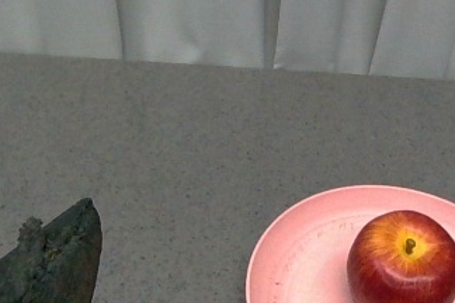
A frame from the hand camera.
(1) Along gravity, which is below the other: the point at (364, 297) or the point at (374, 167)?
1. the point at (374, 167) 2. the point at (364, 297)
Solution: 1. the point at (374, 167)
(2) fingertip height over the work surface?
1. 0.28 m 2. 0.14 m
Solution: 1. 0.28 m
